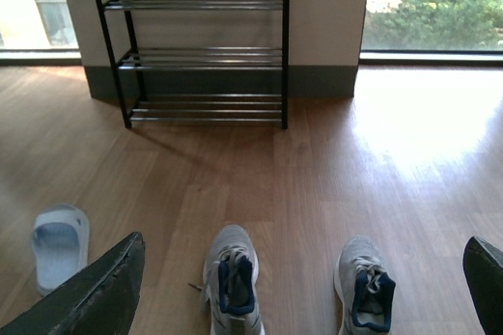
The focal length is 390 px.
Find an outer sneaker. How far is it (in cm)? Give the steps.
Pixel: (364, 286)
Endpoints: (343, 311), (391, 311)
Size in the image = 391 - 343 = 48 px
Actual size ≈ 6.9 cm
Distance from the camera = focal length * actual size / size in the image = 390 * 6.9 / 48 = 56.1 cm
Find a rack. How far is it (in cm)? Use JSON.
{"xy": [239, 106], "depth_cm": 132.6}
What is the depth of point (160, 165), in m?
1.020
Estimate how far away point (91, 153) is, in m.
1.069
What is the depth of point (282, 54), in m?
1.155
